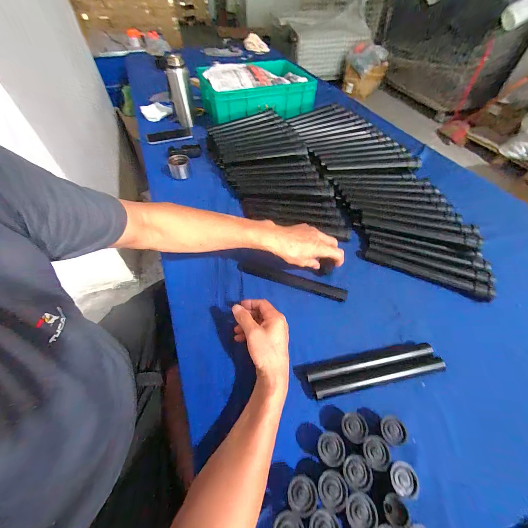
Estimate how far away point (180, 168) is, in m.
0.706
